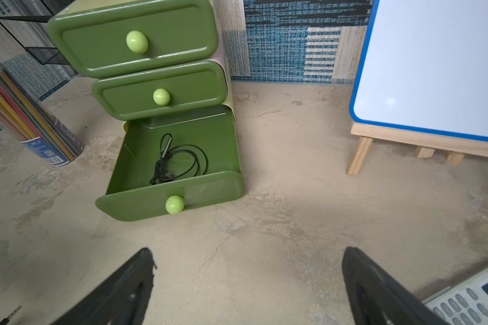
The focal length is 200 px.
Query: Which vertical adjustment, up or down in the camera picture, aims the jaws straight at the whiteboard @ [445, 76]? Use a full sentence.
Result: Going by the hand-eye camera, the hand must shift toward the whiteboard up.
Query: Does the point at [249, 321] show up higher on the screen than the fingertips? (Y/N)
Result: N.
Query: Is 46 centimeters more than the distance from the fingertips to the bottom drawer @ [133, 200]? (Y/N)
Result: Y
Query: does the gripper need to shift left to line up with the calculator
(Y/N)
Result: N
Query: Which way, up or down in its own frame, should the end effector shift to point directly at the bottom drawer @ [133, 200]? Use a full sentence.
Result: In gripper coordinates, pointing straight at the bottom drawer @ [133, 200] requires the gripper to move down.
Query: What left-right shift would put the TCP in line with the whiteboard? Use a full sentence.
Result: The sideways correction needed to align the end effector with the whiteboard is 21.5 centimeters to the right.
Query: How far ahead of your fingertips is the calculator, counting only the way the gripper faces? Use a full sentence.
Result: Counting only the direction the gripper points, the calculator is ahead of the jaw tips by 5.3 centimeters.
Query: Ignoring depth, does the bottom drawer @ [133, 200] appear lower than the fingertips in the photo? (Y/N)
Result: N.
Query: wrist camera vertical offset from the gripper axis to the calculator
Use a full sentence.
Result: In the tool frame, the up-or-down offset from the tool line to the calculator is 12.5 centimeters down.
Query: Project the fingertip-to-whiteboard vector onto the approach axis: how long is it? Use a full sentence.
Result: Depth-wise, along the approach, the whiteboard lies in front of the fingers by 16.8 centimeters.
